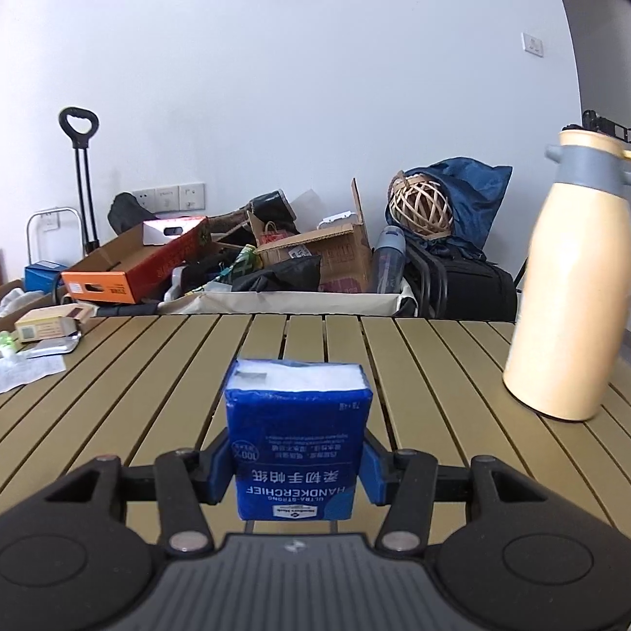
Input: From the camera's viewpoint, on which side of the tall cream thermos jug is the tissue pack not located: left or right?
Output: Right
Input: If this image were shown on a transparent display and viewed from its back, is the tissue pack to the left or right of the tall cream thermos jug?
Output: Right
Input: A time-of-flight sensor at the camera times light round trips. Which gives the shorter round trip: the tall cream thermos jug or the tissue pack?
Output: The tissue pack
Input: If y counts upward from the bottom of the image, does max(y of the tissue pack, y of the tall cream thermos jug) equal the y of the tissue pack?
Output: No
